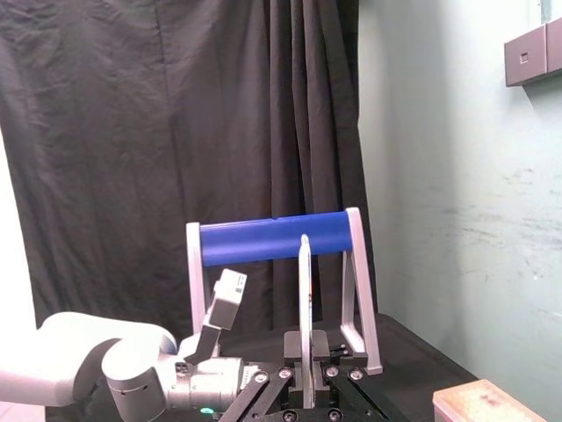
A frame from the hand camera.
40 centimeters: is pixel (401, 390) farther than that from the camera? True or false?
true

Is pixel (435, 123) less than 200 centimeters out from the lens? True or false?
true

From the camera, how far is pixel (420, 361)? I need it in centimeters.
61

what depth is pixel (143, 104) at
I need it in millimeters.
1256

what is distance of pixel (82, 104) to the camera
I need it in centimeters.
129

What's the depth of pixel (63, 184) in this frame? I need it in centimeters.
133

